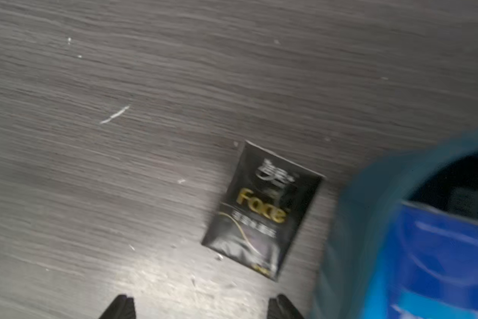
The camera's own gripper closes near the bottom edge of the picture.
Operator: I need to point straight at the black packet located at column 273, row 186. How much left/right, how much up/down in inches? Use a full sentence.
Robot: To face the black packet located at column 273, row 186 head-on, the hand should translate 1.4 inches to the right and 0.5 inches up.
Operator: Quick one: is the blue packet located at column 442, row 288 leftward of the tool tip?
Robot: Nope
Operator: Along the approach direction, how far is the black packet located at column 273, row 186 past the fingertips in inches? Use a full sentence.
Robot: To be level with the black packet located at column 273, row 186, the gripper must still advance 2.2 inches.
